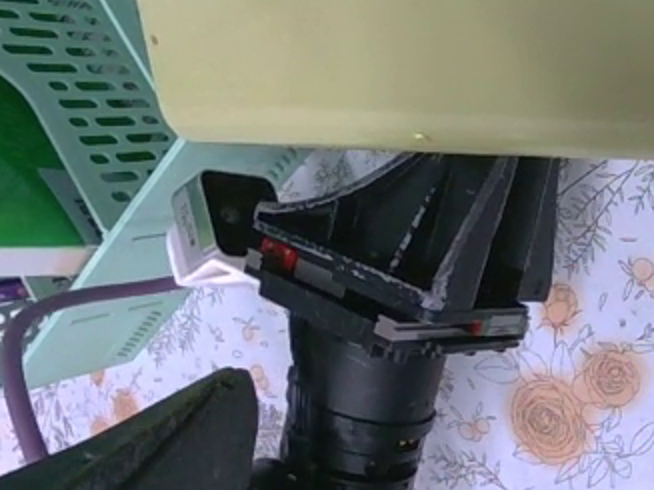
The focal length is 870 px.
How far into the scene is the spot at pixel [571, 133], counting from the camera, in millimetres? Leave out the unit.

174

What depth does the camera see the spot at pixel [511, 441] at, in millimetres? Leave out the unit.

409

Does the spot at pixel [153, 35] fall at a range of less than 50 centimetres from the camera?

Yes.

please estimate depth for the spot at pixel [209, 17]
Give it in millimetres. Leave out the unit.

230

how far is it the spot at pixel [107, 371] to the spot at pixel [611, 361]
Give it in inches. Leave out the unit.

15.1

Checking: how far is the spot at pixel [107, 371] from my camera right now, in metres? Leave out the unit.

0.632

